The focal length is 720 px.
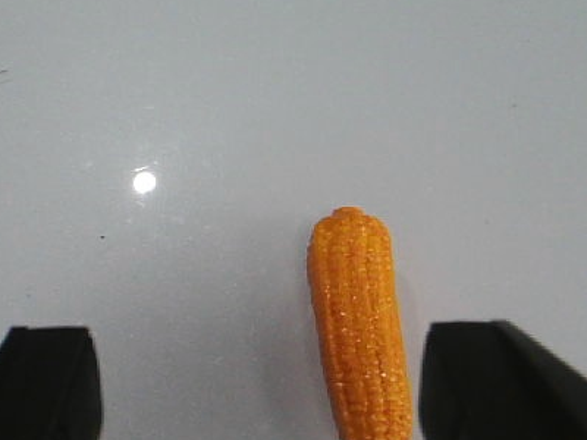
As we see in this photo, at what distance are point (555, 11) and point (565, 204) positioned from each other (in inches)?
5.81

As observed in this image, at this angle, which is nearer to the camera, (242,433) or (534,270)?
(242,433)

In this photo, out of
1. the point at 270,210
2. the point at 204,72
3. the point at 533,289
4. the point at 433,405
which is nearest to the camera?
the point at 433,405

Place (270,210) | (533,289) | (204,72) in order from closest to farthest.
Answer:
(533,289)
(270,210)
(204,72)

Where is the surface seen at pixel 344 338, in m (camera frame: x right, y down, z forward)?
(0.025, 0.059, 0.366)

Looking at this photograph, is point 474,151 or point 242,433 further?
point 474,151

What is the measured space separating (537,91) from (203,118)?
21.5cm

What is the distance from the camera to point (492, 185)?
44.3cm

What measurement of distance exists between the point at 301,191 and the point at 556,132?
0.526ft

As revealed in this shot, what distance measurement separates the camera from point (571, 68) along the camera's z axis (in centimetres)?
47.6

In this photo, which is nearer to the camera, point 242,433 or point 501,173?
point 242,433

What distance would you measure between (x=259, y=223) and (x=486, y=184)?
139 mm

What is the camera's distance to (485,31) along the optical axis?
494mm

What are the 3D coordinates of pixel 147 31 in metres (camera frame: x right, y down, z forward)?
(-0.106, -0.137, 0.512)

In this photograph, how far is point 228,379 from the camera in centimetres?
40.0

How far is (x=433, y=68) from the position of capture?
1.585 ft

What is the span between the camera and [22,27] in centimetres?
52.1

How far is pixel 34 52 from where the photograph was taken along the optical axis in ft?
1.672

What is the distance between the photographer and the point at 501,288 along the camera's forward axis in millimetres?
415

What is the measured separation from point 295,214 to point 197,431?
0.451ft

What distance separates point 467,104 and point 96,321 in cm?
26.7

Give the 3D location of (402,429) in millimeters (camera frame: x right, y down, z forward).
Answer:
(51, 99, 356)

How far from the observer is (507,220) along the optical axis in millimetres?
432
